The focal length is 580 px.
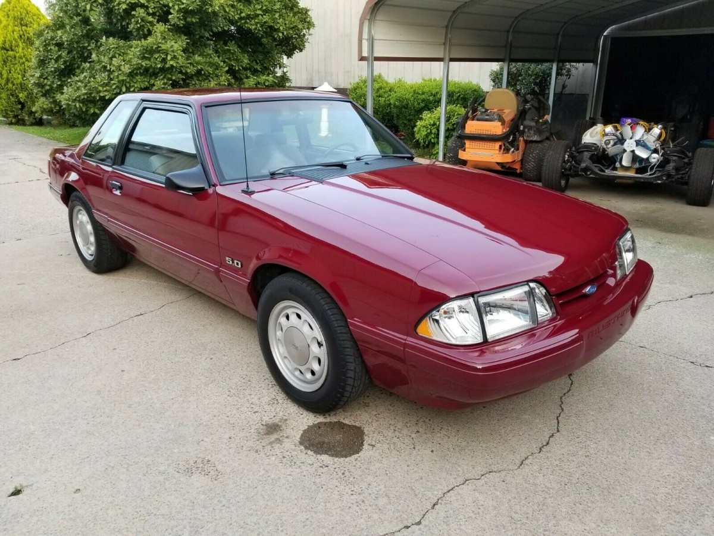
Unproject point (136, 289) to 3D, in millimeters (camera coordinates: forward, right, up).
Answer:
(4770, -1810, -178)

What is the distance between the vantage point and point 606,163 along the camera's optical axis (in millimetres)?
7918

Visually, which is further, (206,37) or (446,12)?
(206,37)

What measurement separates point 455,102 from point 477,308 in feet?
37.5

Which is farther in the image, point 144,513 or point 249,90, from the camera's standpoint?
point 249,90

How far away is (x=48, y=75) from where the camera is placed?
11344 mm

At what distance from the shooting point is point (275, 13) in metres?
10.8

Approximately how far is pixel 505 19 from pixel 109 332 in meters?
8.56

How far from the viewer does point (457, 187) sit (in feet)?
11.3

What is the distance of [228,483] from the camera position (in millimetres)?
2543

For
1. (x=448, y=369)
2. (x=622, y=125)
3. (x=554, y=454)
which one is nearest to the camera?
(x=448, y=369)

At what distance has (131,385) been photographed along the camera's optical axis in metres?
3.34

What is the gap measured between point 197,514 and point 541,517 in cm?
139

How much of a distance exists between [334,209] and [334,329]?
0.63m

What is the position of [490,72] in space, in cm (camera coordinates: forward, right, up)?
(1485, 342, 500)

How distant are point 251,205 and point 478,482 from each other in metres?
1.76

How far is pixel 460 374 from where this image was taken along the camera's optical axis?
2283 millimetres

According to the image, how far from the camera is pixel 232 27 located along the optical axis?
36.1 ft

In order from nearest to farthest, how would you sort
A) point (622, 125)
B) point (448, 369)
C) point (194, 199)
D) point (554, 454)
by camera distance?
point (448, 369)
point (554, 454)
point (194, 199)
point (622, 125)

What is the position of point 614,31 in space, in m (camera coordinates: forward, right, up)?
(12.00, 5.32, 4.89)

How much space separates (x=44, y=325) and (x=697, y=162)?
7350 millimetres

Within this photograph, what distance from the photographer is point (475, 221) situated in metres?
2.81

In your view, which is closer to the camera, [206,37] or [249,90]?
[249,90]
